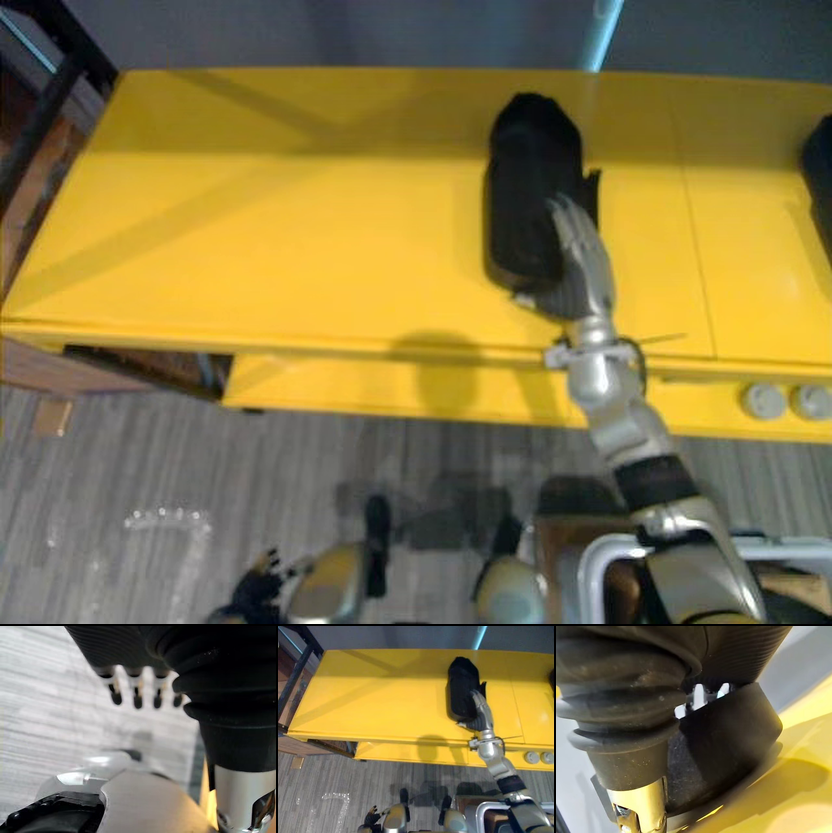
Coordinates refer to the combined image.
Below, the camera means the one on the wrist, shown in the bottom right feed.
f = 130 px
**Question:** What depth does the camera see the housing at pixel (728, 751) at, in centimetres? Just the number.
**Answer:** 9.3

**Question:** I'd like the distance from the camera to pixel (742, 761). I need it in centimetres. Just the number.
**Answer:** 9.5

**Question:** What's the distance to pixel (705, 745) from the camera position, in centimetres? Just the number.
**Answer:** 9.2

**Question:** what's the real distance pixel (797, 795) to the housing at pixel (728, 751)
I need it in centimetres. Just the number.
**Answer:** 9.0

